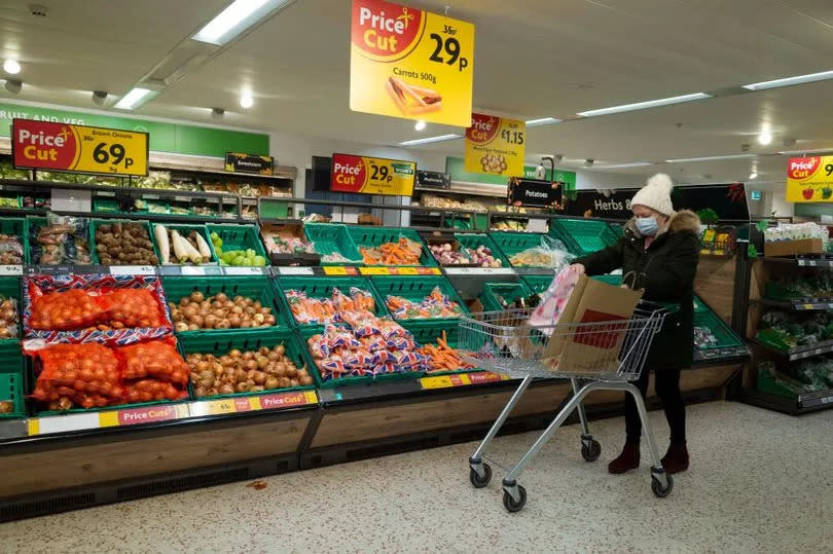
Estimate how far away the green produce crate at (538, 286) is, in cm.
481.6
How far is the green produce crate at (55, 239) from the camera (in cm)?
353.7
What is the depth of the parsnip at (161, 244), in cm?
364.1
